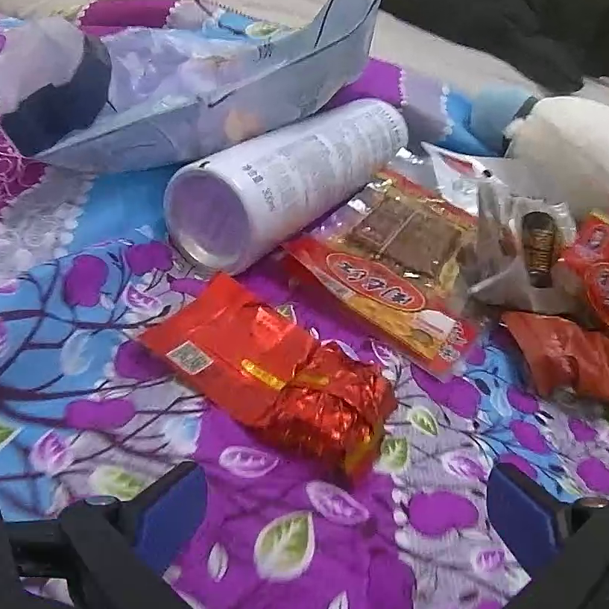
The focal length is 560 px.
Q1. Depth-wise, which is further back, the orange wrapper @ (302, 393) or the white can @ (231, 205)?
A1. the white can

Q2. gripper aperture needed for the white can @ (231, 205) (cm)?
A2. 5.3 cm

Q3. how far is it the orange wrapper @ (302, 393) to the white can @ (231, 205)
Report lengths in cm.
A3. 9.9 cm

